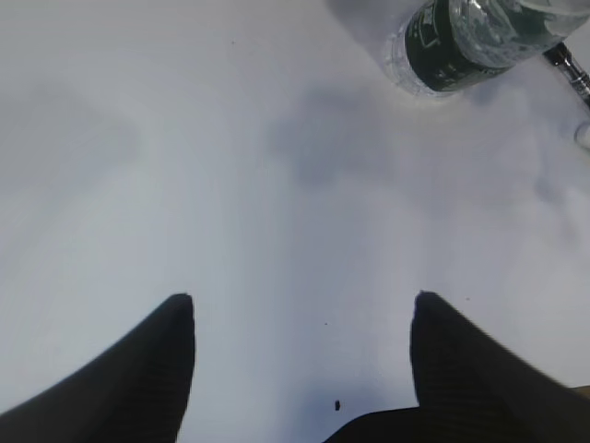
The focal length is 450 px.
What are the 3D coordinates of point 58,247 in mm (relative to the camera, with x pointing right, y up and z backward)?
(-145, -25, -280)

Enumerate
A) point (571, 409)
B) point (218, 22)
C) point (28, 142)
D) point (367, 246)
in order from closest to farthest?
point (571, 409)
point (28, 142)
point (218, 22)
point (367, 246)

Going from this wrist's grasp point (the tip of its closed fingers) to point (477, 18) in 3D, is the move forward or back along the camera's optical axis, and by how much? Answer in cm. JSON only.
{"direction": "forward", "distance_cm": 10.4}

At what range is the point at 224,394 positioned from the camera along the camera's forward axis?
0.987 ft

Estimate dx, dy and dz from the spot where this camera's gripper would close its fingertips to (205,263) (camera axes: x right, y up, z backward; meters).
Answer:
(-0.061, -0.006, -0.177)

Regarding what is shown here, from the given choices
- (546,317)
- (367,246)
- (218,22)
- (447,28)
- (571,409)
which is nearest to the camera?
(571,409)

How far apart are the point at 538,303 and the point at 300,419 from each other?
19.7cm

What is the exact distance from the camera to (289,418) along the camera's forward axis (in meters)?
0.310

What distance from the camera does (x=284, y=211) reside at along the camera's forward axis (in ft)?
1.008

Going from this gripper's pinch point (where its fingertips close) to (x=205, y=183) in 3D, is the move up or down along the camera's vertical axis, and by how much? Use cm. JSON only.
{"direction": "up", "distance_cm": 4.7}

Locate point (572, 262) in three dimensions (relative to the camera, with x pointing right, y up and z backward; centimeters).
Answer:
(21.3, -4.3, -35.2)

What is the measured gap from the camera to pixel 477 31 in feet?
0.753

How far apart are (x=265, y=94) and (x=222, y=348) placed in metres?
0.171

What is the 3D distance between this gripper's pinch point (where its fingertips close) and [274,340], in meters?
0.196

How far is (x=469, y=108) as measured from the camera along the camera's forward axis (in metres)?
0.332

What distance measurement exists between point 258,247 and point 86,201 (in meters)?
0.111

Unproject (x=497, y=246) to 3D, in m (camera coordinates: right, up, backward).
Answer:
(0.150, -0.030, -0.339)

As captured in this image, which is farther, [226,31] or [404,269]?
[404,269]

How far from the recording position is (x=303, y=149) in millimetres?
309

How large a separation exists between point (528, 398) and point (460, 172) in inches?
10.98

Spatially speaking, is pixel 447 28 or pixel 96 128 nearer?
pixel 447 28

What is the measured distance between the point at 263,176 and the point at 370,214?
0.263 ft

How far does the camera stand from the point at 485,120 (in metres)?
0.335

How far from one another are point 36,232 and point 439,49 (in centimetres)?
26.1

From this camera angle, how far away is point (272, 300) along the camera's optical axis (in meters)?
0.306

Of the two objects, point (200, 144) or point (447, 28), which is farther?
point (200, 144)

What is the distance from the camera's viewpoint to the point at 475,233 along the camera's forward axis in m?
0.335
